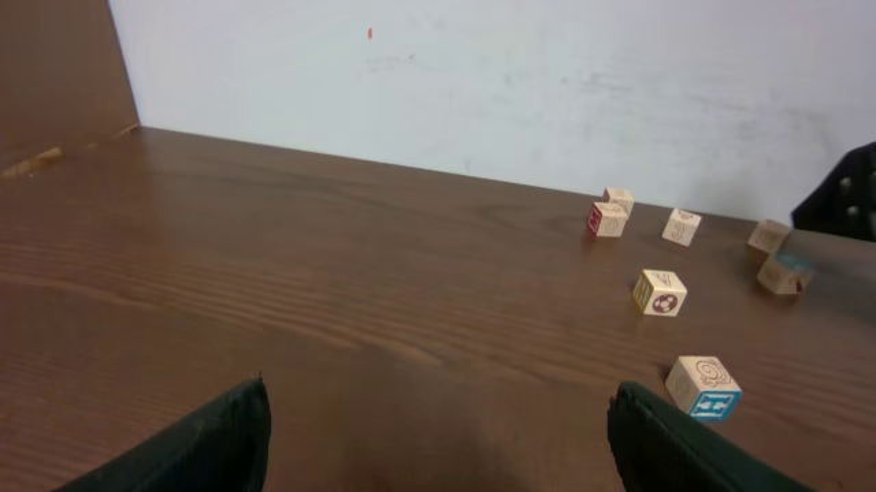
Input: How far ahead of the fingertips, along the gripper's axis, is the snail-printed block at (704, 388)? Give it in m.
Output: Approximately 0.145 m.
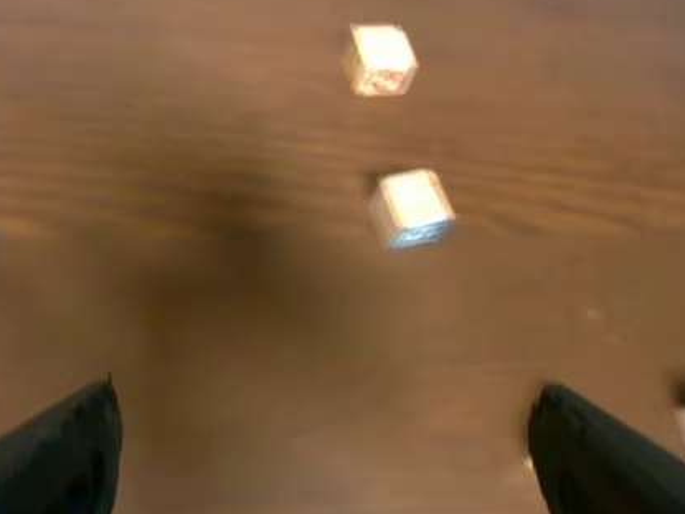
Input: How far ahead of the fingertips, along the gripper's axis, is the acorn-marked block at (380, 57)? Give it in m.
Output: Approximately 0.270 m.
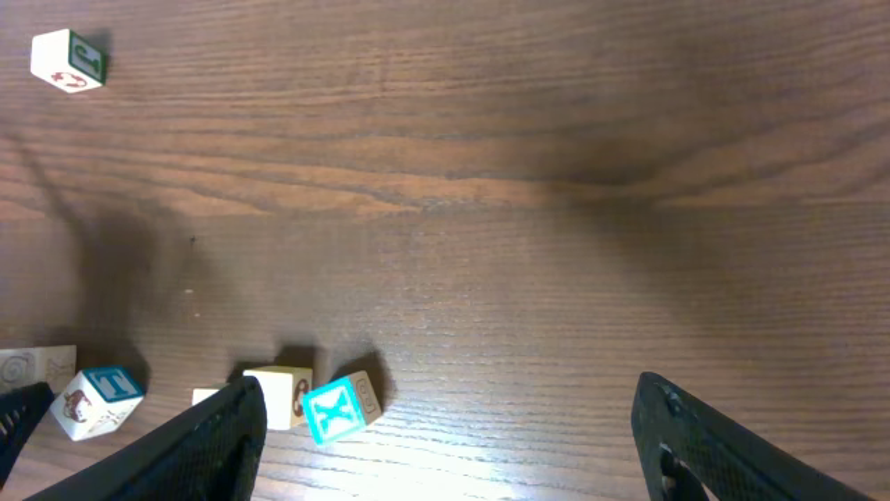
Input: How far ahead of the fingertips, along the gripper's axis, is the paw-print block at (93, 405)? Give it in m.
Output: Approximately 0.133 m.
